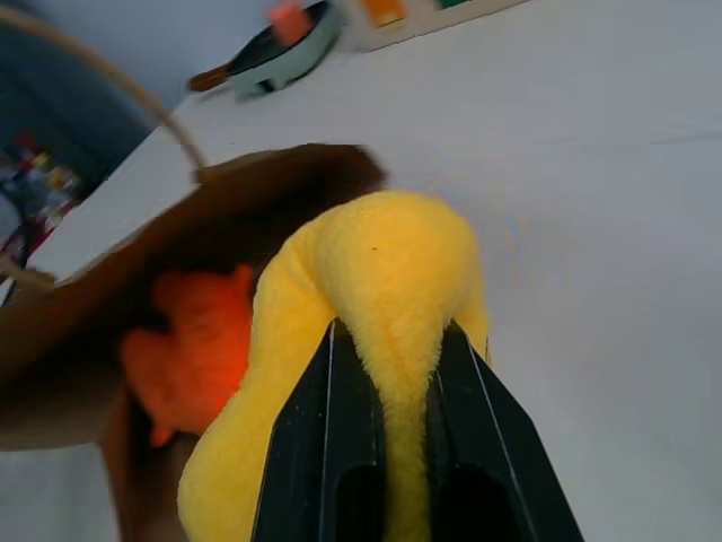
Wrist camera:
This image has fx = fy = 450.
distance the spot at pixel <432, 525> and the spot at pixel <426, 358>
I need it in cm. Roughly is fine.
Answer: 2 cm
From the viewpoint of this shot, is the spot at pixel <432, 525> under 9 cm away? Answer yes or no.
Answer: Yes
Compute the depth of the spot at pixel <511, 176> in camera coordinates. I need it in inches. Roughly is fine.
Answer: 12 in
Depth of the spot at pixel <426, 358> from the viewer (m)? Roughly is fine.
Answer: 0.07 m
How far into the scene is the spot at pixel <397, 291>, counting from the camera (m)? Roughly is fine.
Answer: 0.08 m
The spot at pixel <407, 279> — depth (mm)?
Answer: 79 mm
